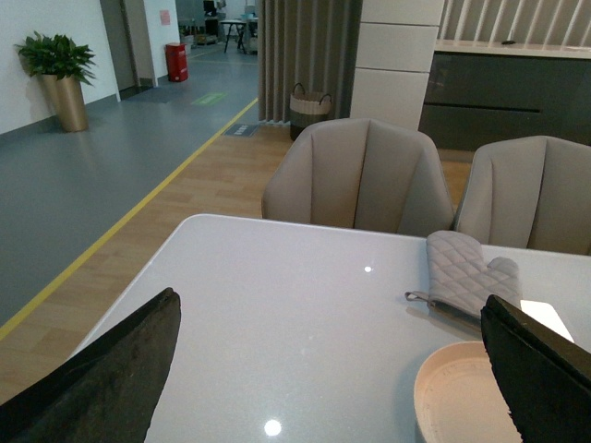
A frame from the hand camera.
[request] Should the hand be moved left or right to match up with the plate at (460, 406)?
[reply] right
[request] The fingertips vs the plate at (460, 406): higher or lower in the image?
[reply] higher
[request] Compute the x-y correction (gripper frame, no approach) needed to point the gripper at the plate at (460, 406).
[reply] 7.5 in right / 13.3 in down
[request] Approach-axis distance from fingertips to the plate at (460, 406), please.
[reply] 7.7 in
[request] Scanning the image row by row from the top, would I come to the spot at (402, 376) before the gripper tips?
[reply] no
